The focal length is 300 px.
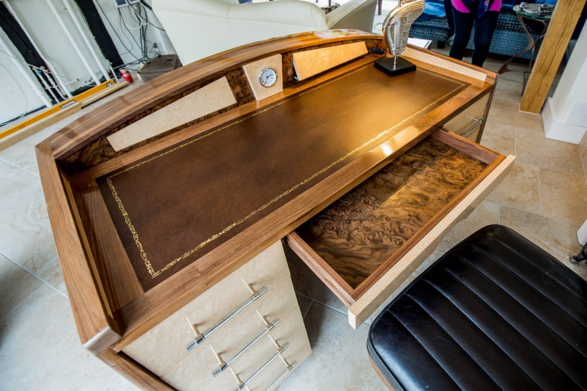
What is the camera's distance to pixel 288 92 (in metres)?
1.09

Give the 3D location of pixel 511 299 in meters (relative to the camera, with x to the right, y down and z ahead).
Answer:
(0.53, 0.25, 0.72)

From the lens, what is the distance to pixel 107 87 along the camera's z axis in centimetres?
330

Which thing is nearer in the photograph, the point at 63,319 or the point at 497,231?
the point at 497,231

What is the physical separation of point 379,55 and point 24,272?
2.07 m

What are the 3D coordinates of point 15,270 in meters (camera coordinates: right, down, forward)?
(-1.47, 0.39, 1.56)

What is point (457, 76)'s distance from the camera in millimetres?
1086

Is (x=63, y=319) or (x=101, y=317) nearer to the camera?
(x=101, y=317)

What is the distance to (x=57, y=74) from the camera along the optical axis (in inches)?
119

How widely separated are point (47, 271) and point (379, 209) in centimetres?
172

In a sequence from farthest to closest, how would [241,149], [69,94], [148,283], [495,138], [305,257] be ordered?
1. [69,94]
2. [495,138]
3. [241,149]
4. [305,257]
5. [148,283]

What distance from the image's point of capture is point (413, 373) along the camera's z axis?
0.64m

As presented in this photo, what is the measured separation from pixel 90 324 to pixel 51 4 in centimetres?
348

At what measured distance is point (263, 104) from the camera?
1036 millimetres

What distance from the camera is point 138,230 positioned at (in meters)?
0.66

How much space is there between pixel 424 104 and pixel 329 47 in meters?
0.45

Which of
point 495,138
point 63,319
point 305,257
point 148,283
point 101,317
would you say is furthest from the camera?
point 495,138

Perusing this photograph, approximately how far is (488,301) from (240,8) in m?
2.31

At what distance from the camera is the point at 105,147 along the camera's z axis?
84cm

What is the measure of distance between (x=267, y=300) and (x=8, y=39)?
138 inches

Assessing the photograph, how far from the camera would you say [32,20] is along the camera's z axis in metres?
2.73

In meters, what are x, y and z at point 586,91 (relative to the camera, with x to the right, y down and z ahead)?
(1.71, -0.60, 1.72)

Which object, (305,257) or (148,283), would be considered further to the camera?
(305,257)
